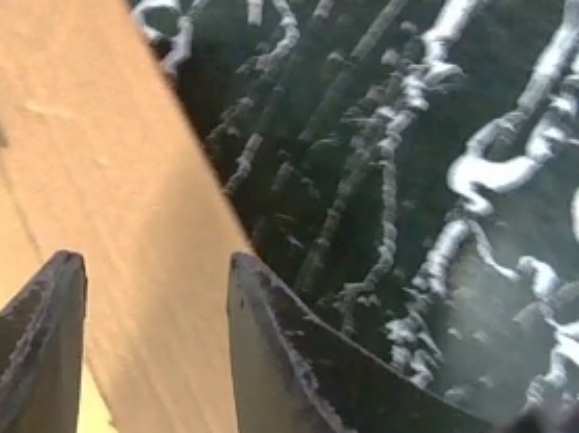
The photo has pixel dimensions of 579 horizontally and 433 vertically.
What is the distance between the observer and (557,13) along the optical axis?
0.285 meters

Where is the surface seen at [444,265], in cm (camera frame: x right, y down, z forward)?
(5.2, 1.6, 28.9)

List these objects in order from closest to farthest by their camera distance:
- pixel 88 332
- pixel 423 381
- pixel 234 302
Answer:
pixel 234 302 < pixel 88 332 < pixel 423 381

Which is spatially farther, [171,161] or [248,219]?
[248,219]

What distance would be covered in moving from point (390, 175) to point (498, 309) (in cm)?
5.7

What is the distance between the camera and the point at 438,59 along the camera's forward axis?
290 millimetres

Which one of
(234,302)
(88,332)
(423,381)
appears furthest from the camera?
(423,381)

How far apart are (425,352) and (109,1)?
16.1 cm

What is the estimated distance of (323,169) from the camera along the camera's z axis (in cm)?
29.5

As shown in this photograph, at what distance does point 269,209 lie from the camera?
0.974 ft

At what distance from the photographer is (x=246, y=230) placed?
29.8 cm

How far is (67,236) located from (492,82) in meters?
0.159

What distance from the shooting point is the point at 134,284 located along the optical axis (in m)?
0.203

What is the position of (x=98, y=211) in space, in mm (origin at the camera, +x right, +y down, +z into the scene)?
(-49, -1, 204)

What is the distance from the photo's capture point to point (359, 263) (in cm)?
29.3

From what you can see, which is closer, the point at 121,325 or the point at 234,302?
the point at 234,302

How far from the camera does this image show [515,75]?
11.28 inches

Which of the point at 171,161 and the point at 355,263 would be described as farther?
the point at 355,263

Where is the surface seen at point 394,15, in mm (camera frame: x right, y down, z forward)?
(36, -71, 292)

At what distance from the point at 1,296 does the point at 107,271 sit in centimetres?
12.6

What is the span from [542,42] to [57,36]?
16.5 cm

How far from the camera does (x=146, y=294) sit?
20.3 centimetres
